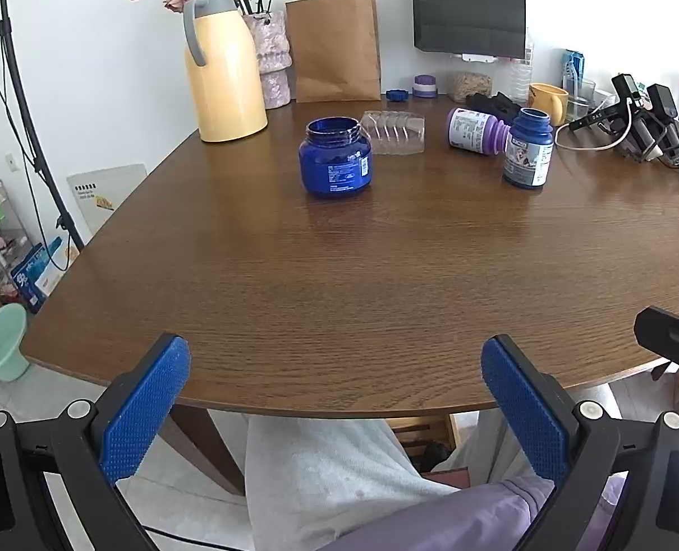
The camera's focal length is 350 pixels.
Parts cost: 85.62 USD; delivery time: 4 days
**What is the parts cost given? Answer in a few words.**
85.62 USD

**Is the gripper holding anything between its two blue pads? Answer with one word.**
No

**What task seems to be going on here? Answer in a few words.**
Handling containers on a table

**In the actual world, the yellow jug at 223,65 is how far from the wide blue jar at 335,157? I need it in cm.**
33.4cm

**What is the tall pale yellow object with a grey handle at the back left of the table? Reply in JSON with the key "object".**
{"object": "jug"}

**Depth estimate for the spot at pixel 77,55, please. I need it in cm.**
67.9cm

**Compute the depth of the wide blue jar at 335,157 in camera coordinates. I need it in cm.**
36.9cm

